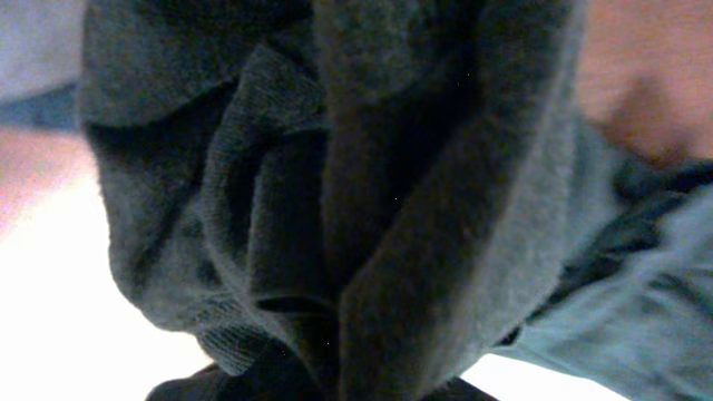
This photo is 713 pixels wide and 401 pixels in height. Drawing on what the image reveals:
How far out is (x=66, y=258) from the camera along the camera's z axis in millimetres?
225

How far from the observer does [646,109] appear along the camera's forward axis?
0.672ft

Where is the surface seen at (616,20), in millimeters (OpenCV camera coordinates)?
(135, -94, 186)

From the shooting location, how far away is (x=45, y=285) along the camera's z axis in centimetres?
23.2

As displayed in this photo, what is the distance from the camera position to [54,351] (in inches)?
9.99

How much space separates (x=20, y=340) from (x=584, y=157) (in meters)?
0.381

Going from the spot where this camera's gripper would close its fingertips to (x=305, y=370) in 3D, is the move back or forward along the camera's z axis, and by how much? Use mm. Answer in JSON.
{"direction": "back", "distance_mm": 32}

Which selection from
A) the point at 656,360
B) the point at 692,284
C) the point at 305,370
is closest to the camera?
the point at 305,370

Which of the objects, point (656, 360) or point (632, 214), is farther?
point (656, 360)

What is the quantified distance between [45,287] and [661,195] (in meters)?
0.389

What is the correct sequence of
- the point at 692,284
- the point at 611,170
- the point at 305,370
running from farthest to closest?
the point at 692,284 → the point at 611,170 → the point at 305,370

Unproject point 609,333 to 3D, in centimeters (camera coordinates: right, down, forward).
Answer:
(17.2, 9.1, 24.4)

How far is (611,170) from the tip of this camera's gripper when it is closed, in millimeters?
193

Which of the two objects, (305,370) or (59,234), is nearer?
(305,370)

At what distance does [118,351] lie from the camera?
0.256 m

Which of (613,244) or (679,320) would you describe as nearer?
(613,244)

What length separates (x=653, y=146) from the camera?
0.214 m

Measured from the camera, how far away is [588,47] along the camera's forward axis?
19.0cm

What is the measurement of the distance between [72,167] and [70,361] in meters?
0.153

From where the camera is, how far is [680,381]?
0.264 m

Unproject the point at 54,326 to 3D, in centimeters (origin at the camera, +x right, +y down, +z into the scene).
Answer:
(-20.8, 8.6, 24.5)

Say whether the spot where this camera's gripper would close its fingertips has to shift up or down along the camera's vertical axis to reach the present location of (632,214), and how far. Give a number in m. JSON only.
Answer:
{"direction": "up", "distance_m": 0.026}

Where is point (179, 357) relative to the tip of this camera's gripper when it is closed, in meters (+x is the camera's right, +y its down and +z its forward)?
(-0.128, 0.079, 0.165)

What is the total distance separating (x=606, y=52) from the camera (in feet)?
0.629

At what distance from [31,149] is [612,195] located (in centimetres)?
33.0

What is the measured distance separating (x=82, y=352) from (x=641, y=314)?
0.388 metres

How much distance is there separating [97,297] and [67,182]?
3.23 inches
